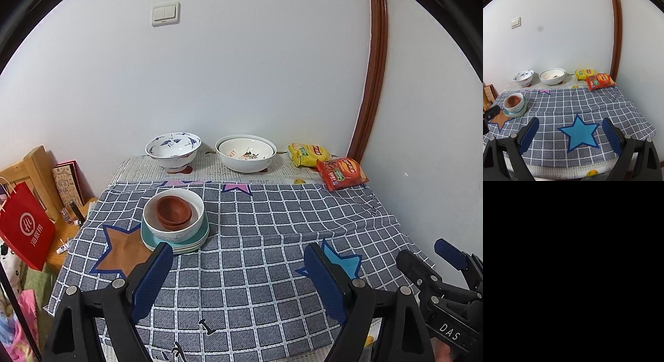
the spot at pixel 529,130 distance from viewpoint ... 7.8 centimeters
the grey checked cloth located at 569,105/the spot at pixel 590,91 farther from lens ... the spot at pixel 590,91
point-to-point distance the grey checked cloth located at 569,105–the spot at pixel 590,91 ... 17.1 centimeters
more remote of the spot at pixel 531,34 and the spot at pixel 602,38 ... the spot at pixel 602,38
